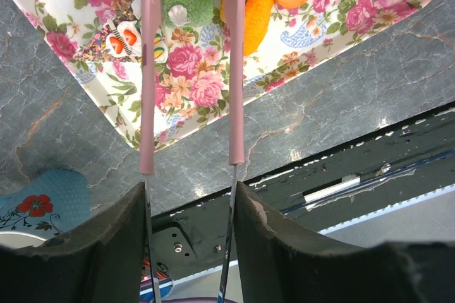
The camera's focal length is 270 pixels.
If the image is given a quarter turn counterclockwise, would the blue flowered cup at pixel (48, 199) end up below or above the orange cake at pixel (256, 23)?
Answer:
Below
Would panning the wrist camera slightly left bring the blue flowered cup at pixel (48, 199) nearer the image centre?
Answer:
Yes
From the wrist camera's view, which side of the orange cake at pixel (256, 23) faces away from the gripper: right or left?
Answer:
Right
